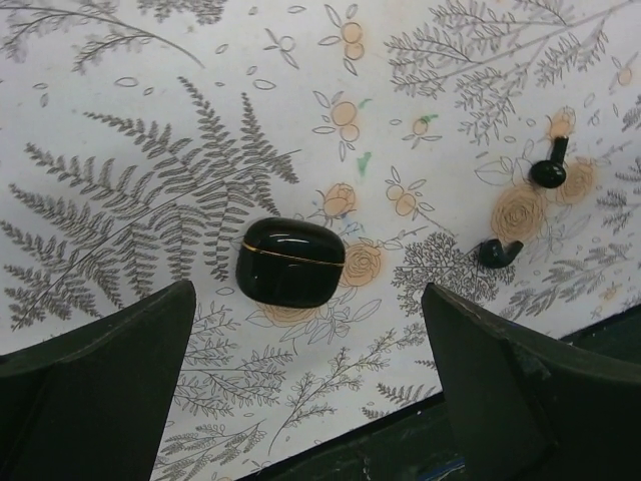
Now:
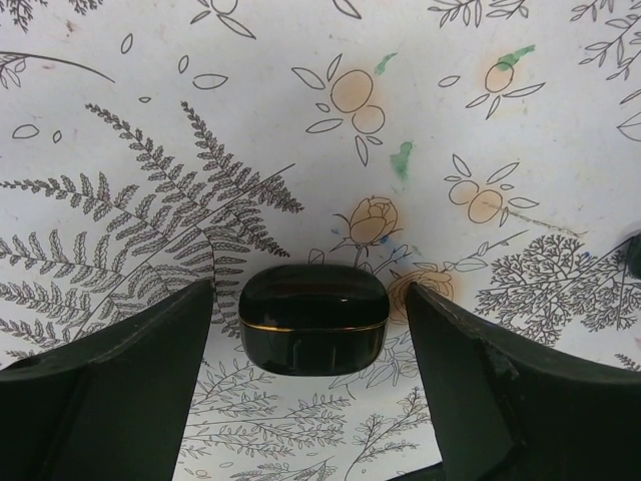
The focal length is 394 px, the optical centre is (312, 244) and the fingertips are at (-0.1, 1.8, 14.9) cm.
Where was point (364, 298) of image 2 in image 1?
[335, 248]
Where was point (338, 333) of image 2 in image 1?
[318, 265]
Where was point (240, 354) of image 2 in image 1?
[220, 297]
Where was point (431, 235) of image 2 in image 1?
[372, 218]
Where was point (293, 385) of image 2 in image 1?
[253, 334]
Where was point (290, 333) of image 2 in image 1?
[284, 258]
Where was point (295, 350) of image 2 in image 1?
[281, 278]
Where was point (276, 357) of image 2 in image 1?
[263, 283]
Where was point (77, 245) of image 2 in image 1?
[124, 175]
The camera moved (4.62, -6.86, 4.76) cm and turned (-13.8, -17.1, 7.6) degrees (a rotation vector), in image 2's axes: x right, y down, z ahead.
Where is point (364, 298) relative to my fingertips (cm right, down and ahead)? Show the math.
In image 1: (335, 248)
Lens distortion: small
Without the rotation = (335, 248) rotated by (13.8, 17.1, -7.6) degrees = (455, 136)
Parallax in y = 136 - 298 = -162 px
Pixels from centre = 136 - 244 = -108 px
Depth = (focal length * move down - pixels from centre * move ahead) / parallax = (394 * (-6.86) - (-108) * 4.76) / (-162) = (-2702.84 - (-514.08)) / (-162) = -2188.76 / (-162) = 13.5 cm
Right of the camera = (x - centre x) * depth / focal length = (364 - 312) * 13.5 / 394 = 1.8 cm
Down from the camera = (y - centre y) * depth / focal length = (298 - 244) * 13.5 / 394 = 1.9 cm
From the fingertips = (right, down, depth) - fingertips = (1.8, 1.9, 13.5) - (-0.1, 1.8, 14.9) = (1.9, 0.1, -1.4) cm
Between the fingers? maybe
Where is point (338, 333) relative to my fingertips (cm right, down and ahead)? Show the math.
In image 1: (318, 265)
Lens distortion: small
Without the rotation = (318, 265) rotated by (13.8, 17.1, -7.6) degrees = (438, 158)
Parallax in y = 158 - 333 = -175 px
Pixels from centre = 158 - 244 = -86 px
Depth = (focal length * move down - pixels from centre * move ahead) / parallax = (394 * (-6.86) - (-86) * 4.76) / (-175) = (-2702.84 - (-409.36)) / (-175) = -2293.48 / (-175) = 13.1 cm
Right of the camera = (x - centre x) * depth / focal length = (338 - 312) * 13.1 / 394 = 0.9 cm
Down from the camera = (y - centre y) * depth / focal length = (333 - 244) * 13.1 / 394 = 3.0 cm
From the fingertips = (right, down, depth) - fingertips = (0.9, 3.0, 13.1) - (-0.1, 1.8, 14.9) = (1.0, 1.2, -1.8) cm
Between the fingers? yes
